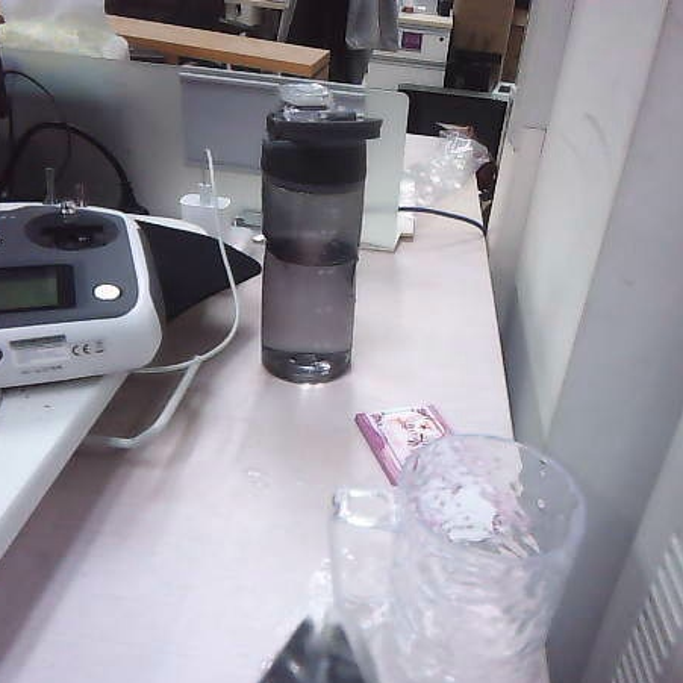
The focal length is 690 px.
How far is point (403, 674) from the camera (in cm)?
31.6
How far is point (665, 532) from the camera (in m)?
0.467
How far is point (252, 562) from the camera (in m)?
0.369
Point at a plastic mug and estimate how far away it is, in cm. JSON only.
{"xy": [452, 561], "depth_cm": 26.3}
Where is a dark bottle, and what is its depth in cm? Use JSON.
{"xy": [314, 150], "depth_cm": 44.1}
